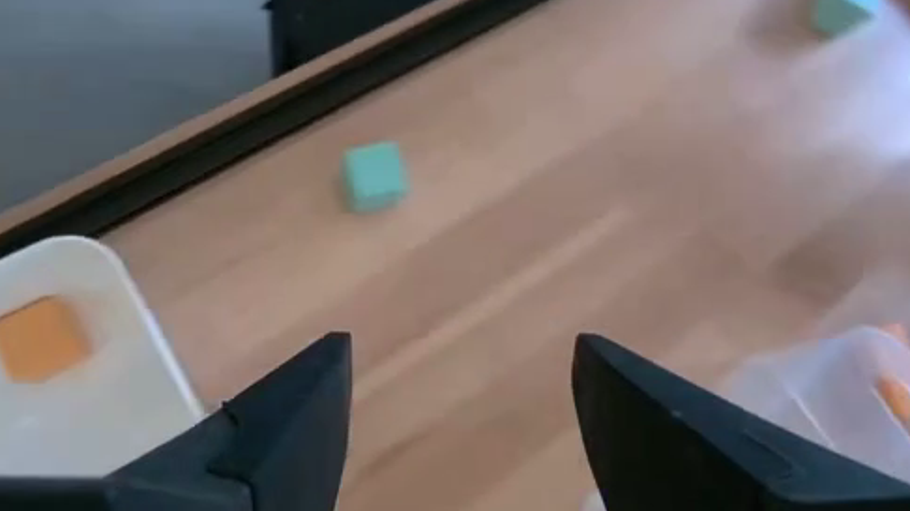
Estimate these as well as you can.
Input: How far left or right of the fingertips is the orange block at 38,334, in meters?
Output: It comes to 0.186 meters to the left.
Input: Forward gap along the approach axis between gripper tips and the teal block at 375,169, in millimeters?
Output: 250 millimeters in the pointing direction.
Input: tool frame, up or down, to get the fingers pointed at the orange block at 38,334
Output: Go down.
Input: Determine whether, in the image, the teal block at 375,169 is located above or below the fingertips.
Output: In the image, the teal block at 375,169 is above the fingertips.
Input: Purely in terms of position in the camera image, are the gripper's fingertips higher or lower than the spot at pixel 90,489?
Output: The gripper's fingertips are higher in the camera image.
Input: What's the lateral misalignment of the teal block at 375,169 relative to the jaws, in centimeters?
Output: About 2.8 centimeters to the left, I think.
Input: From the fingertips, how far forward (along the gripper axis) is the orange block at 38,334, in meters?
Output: 0.162 meters more.
